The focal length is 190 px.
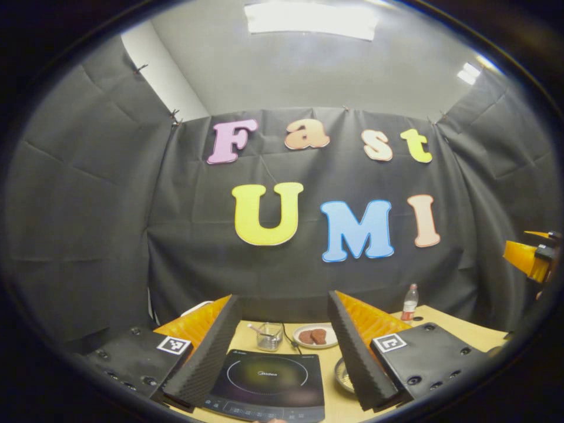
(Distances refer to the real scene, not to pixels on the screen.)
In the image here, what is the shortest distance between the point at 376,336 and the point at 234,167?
1.031 meters

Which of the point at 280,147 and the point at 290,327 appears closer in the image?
the point at 290,327

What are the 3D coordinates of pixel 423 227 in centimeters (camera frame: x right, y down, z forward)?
(76.6, 9.3, 80.7)

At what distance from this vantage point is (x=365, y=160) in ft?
3.089

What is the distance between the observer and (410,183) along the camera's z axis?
2.897ft

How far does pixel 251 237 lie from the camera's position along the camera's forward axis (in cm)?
89.2

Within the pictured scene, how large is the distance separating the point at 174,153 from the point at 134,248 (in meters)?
0.723

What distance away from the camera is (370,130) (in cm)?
97.7

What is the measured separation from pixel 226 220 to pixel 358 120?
1057 mm

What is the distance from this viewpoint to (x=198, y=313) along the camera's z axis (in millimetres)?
109

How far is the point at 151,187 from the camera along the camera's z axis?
928 millimetres

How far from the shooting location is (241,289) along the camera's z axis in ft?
2.750

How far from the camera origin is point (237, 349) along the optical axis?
522mm

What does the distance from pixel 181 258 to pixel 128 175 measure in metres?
0.595

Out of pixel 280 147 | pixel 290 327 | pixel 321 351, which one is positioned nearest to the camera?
pixel 321 351

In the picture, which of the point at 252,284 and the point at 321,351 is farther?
the point at 252,284

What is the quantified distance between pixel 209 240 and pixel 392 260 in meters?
0.930

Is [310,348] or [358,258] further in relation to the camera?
[358,258]

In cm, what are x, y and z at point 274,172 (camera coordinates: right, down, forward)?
(-4.2, -23.3, 96.8)

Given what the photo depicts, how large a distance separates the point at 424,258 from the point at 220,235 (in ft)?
3.589

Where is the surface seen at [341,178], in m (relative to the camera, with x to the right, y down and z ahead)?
(0.306, -0.192, 0.927)

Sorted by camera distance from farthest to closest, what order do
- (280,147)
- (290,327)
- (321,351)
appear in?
(280,147) → (290,327) → (321,351)

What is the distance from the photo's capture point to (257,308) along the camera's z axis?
0.817m
